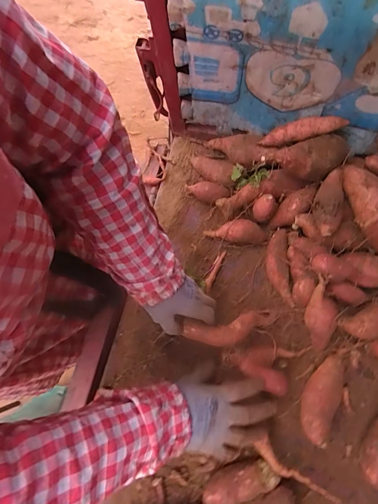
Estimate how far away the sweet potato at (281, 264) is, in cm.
56.8
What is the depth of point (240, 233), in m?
0.57
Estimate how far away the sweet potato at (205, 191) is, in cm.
62.0
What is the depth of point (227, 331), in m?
0.48
